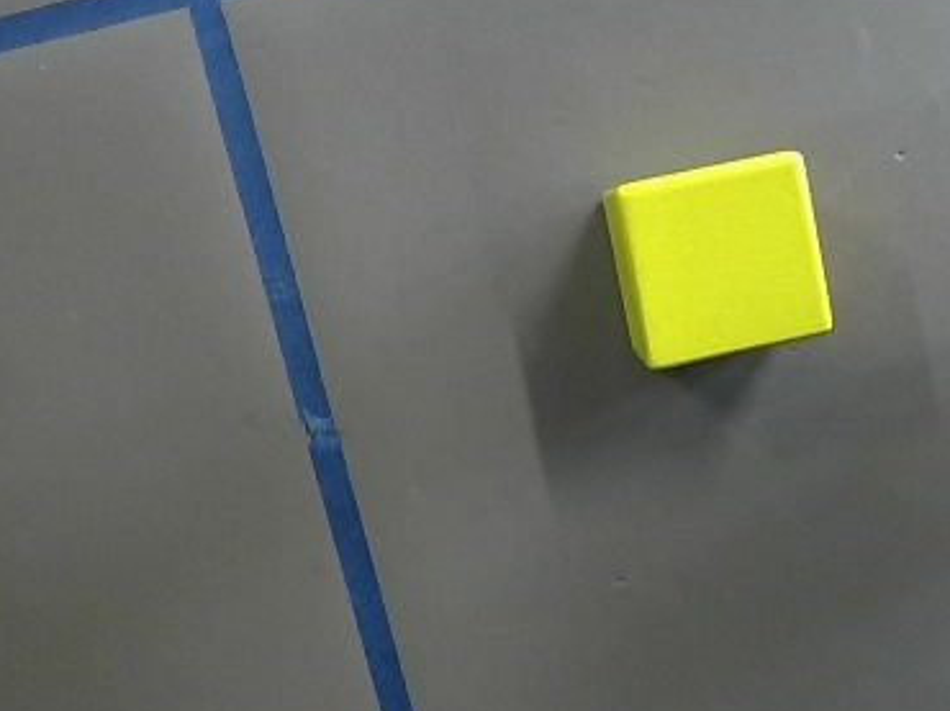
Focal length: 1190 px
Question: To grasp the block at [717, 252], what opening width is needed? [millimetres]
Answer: 53 millimetres

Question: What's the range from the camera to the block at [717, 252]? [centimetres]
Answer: 30.9 centimetres

